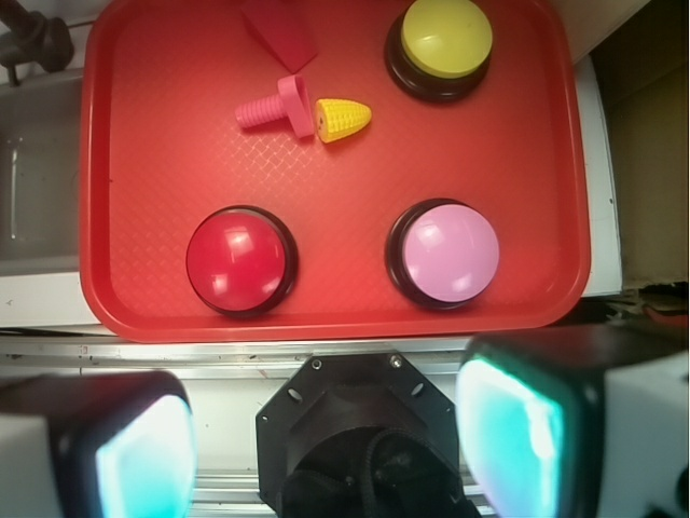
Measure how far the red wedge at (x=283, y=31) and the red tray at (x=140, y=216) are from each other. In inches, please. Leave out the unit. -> 7.7
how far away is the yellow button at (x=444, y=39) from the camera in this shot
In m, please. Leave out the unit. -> 0.259
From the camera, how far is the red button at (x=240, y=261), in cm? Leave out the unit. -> 25.2
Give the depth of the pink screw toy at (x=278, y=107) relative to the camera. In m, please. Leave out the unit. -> 0.270
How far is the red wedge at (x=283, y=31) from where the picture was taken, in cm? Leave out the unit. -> 29.2
